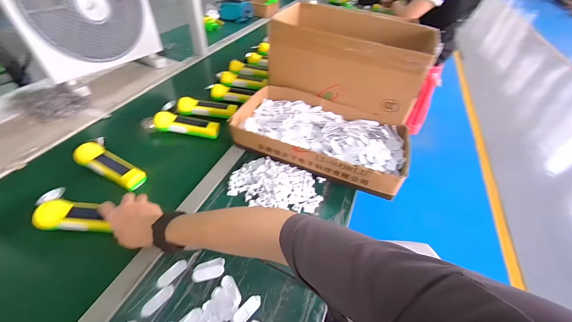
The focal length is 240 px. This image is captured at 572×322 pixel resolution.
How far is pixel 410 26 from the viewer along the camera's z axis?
2.200 ft

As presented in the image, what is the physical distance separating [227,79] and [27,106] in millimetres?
564

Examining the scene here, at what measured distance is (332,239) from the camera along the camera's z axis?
0.25 metres

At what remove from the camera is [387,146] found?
615mm

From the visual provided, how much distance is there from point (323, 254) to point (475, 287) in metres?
0.12

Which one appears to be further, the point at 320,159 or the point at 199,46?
the point at 199,46

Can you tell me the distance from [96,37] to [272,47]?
0.59m

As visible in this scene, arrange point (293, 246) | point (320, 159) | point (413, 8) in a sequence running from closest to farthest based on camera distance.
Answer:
point (293, 246), point (320, 159), point (413, 8)

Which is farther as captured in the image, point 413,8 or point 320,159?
point 413,8

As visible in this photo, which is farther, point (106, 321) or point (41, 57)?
point (41, 57)

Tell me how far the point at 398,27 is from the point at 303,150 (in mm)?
459

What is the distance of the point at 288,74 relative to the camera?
69.5 centimetres

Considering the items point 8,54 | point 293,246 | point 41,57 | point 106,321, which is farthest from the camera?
point 8,54

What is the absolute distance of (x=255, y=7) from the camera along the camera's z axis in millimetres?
1487

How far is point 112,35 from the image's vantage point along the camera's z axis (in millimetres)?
811

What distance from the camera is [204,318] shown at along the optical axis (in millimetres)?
373

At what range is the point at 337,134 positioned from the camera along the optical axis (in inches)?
25.12

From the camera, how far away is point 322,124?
690 mm

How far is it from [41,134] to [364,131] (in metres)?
0.89

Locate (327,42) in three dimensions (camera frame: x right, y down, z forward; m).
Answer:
(0.097, -0.279, 0.576)

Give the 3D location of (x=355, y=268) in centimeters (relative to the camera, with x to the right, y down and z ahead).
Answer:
(6.1, 9.5, 21.6)

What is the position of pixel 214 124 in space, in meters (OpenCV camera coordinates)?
(-0.195, -0.099, 0.666)

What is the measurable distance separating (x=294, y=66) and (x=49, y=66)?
0.71 meters
